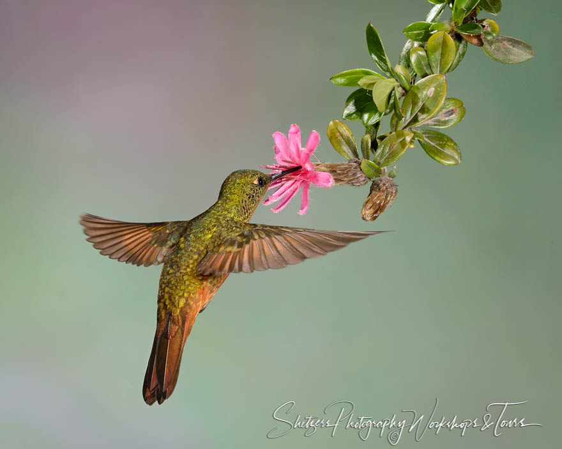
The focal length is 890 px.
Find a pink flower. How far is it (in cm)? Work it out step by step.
Pixel: (299, 176)
Opposite edges: (297, 126), (298, 212)
Size in the image = √((298 − 297)² + (212 − 126)²) = 86 px
Physical size ≈ 3.1 cm
Depth = focal length × physical size ÷ size in the image = 890 × 3.1 ÷ 86 = 32.1 cm
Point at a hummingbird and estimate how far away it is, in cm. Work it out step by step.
Pixel: (205, 261)
Opposite edges: (159, 291), (299, 166)
Size in the image = √((299 − 159)² + (291 − 166)²) = 188 px
Physical size ≈ 7.1 cm
Depth = focal length × physical size ÷ size in the image = 890 × 7.1 ÷ 188 = 33.6 cm
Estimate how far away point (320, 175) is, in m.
0.314
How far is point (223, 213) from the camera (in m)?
0.337
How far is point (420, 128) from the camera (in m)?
0.324
